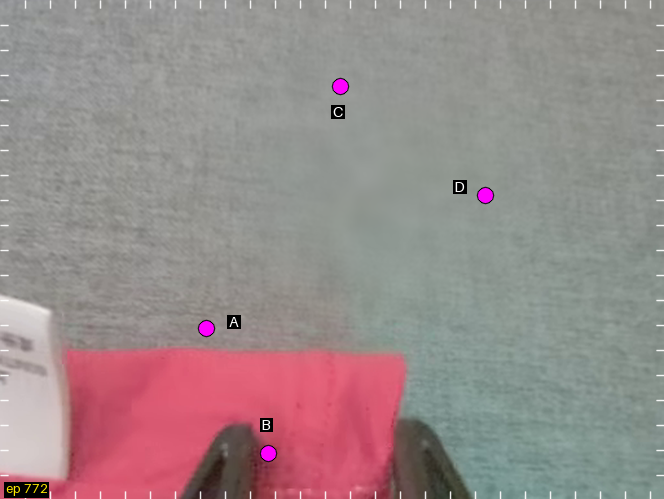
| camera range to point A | 136 mm. |
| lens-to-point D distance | 161 mm. |
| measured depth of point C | 169 mm. |
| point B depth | 109 mm. |
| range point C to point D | 46 mm. |
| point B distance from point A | 37 mm. |
